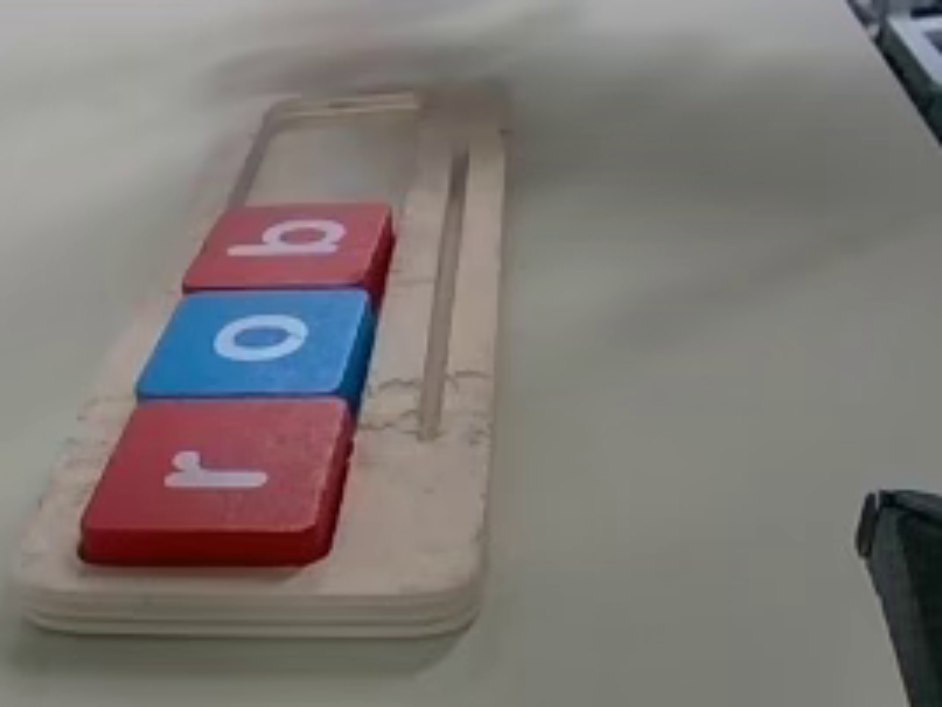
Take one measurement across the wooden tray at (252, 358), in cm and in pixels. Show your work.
Physical size ≈ 5.6 cm
Edges: (112, 353), (490, 369)
Size in pixels = √((490 - 112)² + (369 - 353)²) = 378 px
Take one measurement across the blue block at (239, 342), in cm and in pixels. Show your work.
Physical size ≈ 3.0 cm
Edges: (160, 340), (370, 347)
Size in pixels = √((370 - 160)² + (347 - 340)²) = 210 px
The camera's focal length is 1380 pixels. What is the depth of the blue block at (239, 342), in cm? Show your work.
Depth = focal length × physical size / size in pixels = 1380 × 3.0 / 210 = 19.7 cm
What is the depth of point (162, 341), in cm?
19.8
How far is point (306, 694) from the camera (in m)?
0.152
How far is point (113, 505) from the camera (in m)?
0.166
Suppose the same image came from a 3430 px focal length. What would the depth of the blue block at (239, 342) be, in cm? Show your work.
Depth = focal length × physical size / size in pixels = 3430 × 3.0 / 210 = 49.0 cm
